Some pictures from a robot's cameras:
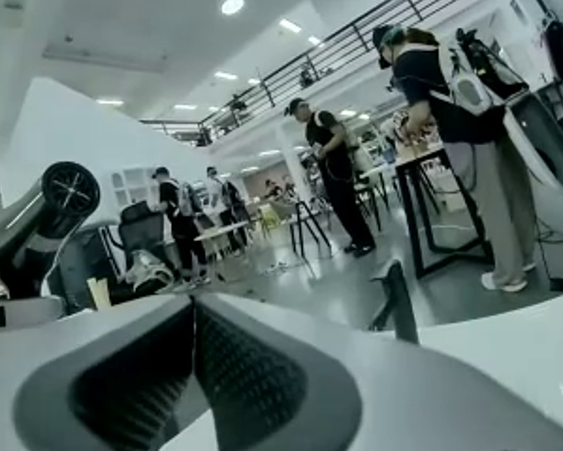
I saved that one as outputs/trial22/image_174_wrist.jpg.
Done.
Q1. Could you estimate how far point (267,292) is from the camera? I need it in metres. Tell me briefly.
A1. About 2.61 m from the camera.

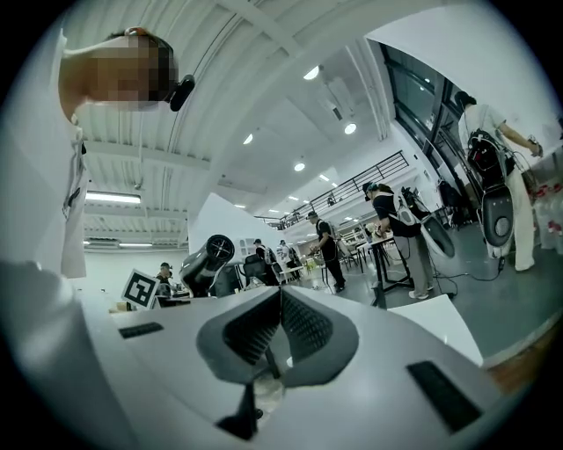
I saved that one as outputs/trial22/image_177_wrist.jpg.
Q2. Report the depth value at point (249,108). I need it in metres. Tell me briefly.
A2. 1.12 m or so.

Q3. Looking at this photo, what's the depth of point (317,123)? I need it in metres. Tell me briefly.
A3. Depth: 4.64 m.

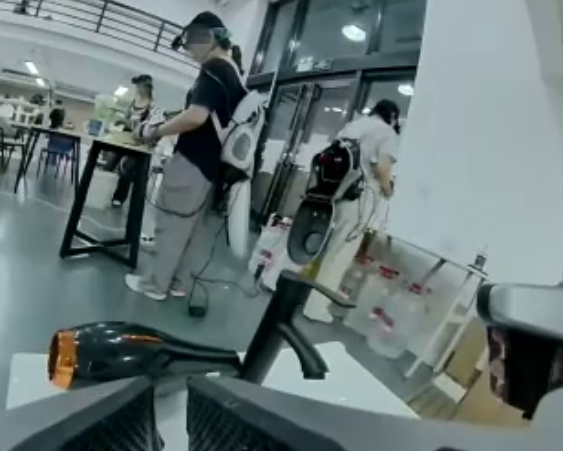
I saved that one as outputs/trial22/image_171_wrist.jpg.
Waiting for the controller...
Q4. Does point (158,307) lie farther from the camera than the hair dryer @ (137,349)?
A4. yes

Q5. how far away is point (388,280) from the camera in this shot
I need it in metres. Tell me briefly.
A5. The depth is 2.08 m.

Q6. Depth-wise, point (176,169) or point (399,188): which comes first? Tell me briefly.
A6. Point (176,169), it seems.

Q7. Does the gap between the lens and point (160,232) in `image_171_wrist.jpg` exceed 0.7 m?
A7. yes

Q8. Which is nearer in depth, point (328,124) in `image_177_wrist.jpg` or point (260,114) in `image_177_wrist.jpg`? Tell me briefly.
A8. It's point (260,114) in `image_177_wrist.jpg`.

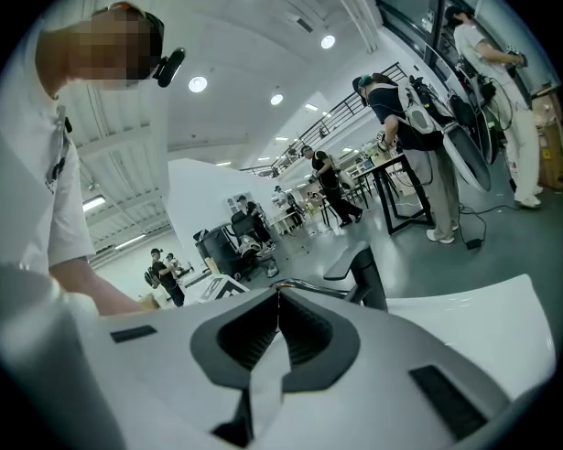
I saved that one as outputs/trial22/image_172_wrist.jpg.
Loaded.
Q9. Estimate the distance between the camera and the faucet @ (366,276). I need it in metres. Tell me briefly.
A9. 0.18 m.

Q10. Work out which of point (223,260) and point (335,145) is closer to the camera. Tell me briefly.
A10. Point (223,260) is nearer.

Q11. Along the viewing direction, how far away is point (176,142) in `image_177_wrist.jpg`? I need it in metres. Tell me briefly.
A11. 1.33 m, roughly.

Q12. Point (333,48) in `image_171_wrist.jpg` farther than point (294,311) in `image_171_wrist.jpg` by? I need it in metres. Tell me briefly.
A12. It's 3.68 m farther away.

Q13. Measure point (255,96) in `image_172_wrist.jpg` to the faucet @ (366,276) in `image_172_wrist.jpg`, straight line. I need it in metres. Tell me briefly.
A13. Roughly 6.50 m in a straight line.

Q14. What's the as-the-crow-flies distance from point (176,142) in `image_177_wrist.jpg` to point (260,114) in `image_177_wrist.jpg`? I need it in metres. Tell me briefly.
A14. That's roughly 1.18 m.

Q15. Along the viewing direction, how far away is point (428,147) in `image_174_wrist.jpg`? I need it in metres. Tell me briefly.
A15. About 1.55 m.

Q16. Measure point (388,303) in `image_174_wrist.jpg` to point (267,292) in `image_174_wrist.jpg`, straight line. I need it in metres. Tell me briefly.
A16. The distance is about 2.18 m.

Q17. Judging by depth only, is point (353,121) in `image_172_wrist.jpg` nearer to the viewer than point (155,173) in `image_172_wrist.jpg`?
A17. no

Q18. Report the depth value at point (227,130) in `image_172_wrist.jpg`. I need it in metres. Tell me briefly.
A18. Depth: 5.29 m.

